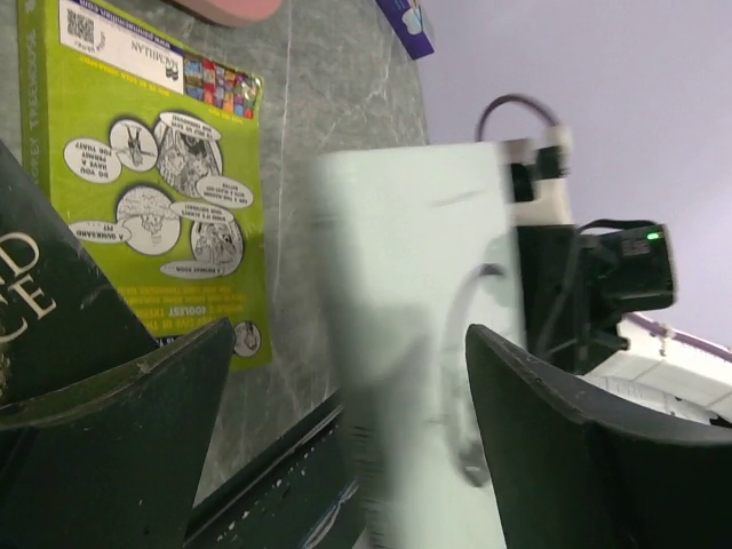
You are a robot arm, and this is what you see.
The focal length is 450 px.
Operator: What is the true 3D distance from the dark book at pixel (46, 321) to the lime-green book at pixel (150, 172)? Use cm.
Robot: approximately 10.1 cm
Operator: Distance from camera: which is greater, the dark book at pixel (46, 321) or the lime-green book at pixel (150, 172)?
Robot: the lime-green book
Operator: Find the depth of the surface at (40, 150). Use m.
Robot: approximately 0.198 m
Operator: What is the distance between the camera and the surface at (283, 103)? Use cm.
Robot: approximately 40.1 cm
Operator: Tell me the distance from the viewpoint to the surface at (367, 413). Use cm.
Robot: approximately 14.9 cm
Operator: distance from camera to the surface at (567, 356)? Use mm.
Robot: approximately 291 mm
